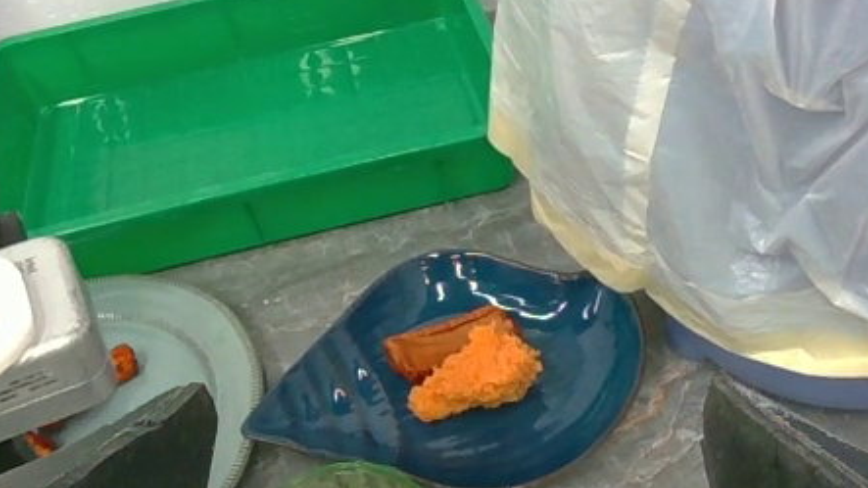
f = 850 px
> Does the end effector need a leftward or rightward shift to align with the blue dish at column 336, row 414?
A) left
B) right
A) left
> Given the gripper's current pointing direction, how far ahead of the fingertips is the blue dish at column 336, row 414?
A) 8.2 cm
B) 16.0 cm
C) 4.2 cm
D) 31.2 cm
B) 16.0 cm
